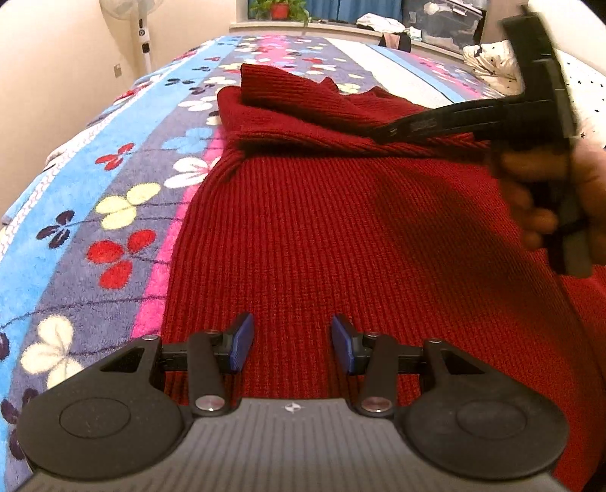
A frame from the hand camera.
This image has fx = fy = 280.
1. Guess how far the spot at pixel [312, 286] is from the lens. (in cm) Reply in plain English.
The estimated depth of the spot at pixel [312, 286] from the camera is 17.9 cm.
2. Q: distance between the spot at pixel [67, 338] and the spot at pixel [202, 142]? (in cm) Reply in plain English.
The spot at pixel [67, 338] and the spot at pixel [202, 142] are 26.8 cm apart.
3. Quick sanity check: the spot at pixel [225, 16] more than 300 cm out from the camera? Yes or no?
no
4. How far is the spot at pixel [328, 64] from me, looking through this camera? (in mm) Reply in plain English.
From the lens, the spot at pixel [328, 64] is about 680 mm away.
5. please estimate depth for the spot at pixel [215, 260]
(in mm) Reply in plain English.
The camera sees the spot at pixel [215, 260] at a depth of 185 mm.
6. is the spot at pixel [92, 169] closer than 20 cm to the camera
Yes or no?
no
